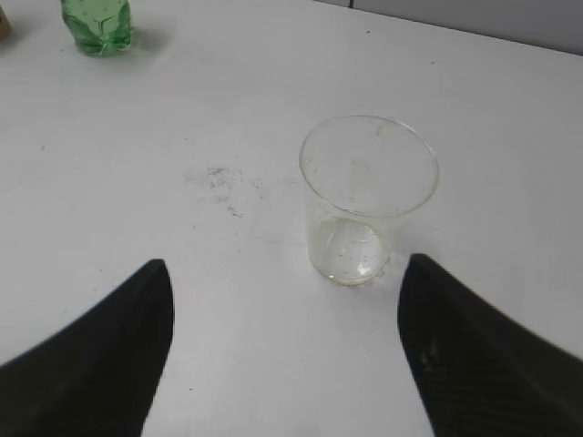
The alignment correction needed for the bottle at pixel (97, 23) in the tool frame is 16.6 centimeters left and 5.2 centimeters up.
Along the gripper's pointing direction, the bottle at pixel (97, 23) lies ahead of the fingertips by 34.3 centimeters.
